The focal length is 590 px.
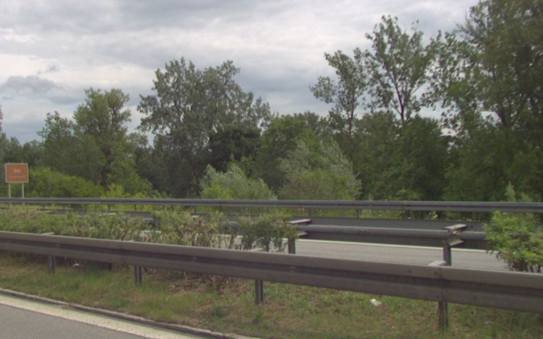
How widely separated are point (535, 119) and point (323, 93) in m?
28.5

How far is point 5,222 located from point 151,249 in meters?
4.70

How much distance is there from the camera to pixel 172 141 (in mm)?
65518

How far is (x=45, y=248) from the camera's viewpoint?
8315 mm

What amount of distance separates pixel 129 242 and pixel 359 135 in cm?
6116

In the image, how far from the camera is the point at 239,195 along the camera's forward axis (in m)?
29.8

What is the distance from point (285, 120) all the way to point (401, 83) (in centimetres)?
1764

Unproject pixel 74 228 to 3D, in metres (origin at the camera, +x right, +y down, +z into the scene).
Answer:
(-3.32, 0.96, 9.55)

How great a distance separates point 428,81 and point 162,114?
1158 inches

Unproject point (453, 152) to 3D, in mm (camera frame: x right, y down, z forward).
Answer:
(15432, -1417, 53686)

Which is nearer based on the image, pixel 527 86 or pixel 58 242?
pixel 58 242

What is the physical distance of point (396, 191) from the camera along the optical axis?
56.1m

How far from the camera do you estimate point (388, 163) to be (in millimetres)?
62484

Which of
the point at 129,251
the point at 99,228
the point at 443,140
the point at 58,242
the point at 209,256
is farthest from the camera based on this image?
the point at 443,140

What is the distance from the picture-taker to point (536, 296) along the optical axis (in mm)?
4857

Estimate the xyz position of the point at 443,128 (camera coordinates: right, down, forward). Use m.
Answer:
(14.00, -3.29, 51.67)

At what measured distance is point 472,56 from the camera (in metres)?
54.4

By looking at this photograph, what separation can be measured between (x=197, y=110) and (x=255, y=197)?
3952 cm

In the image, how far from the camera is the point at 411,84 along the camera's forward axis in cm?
5465

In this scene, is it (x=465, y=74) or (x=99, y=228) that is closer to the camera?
(x=99, y=228)

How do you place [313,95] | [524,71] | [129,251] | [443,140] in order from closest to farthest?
1. [129,251]
2. [524,71]
3. [443,140]
4. [313,95]

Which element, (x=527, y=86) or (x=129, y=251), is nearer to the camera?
(x=129, y=251)

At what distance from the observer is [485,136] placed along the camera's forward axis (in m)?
41.1
